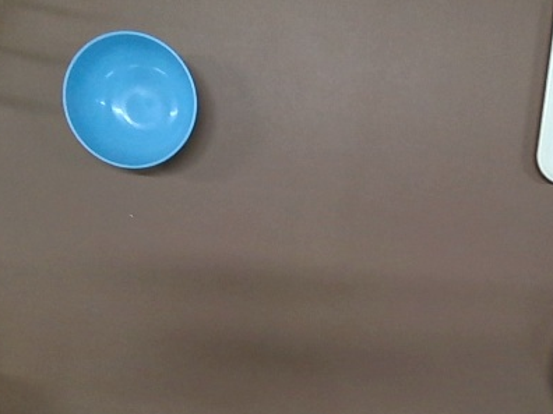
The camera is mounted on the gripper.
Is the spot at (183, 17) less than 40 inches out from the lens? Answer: Yes.
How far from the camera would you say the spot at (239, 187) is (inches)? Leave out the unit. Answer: 24.7
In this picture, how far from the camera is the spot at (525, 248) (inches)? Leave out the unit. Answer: 24.4
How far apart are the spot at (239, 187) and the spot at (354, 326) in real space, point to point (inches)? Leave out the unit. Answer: 8.4
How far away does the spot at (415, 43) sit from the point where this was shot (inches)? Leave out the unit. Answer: 23.7
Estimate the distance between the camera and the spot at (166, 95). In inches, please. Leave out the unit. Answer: 23.9
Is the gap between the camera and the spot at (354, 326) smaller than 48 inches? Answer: Yes.
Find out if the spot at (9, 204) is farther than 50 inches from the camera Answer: No.
